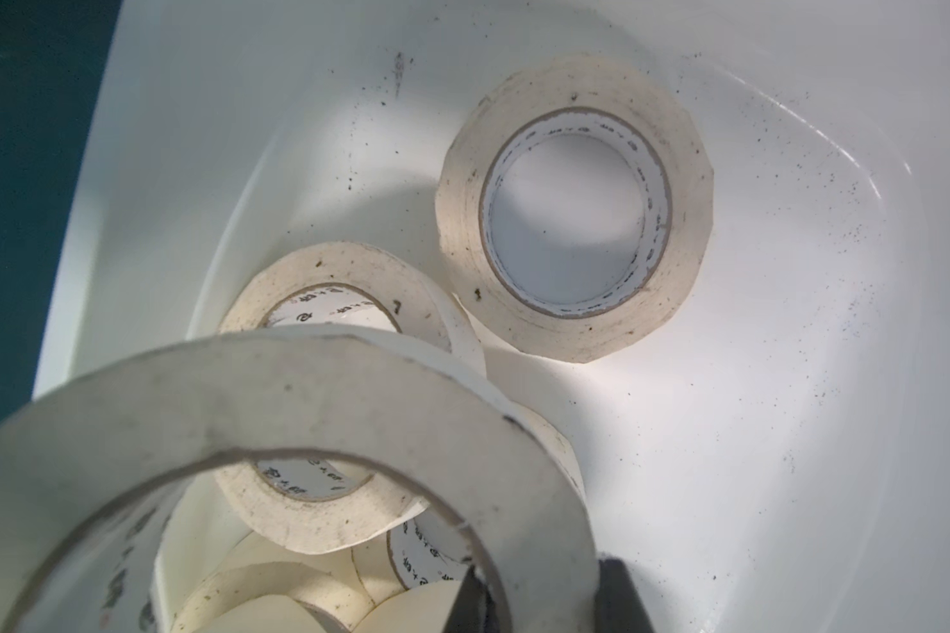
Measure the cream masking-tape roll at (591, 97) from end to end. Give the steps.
Physical size ~ 11.4 cm
Endpoints: (462, 127), (690, 290)
Size in pixels = sqrt((690 - 462)**2 + (290 - 127)**2) = 280 px
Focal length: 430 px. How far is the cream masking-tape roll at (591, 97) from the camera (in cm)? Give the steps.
Distance from the camera = focal length * physical size / size in pixels = 430 * 11.4 / 280 = 17.5 cm
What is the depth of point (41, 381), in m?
0.135
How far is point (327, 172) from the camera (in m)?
0.207
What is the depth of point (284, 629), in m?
0.179
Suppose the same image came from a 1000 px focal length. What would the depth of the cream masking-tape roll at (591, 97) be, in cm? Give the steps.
Distance from the camera = focal length * physical size / size in pixels = 1000 * 11.4 / 280 = 40.7 cm
